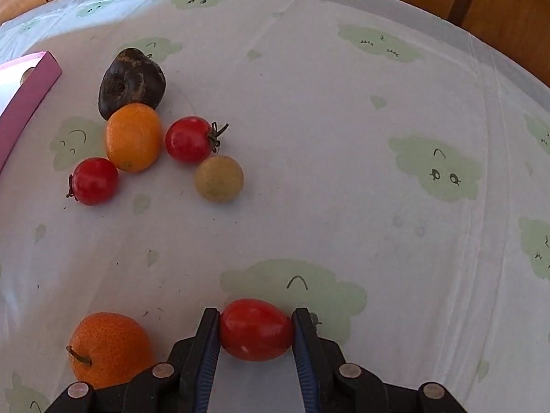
Which side of the photo, bottom or top, should a crop start from so that the red tomato @ (255, 330) disappears before the tan fruit @ (218, 177)?
(a) bottom
(b) top
Answer: a
Rotate this image 180 degrees: would the red tomato @ (255, 330) then appear higher than the tan fruit @ (218, 177)?
(a) no
(b) yes
Answer: b
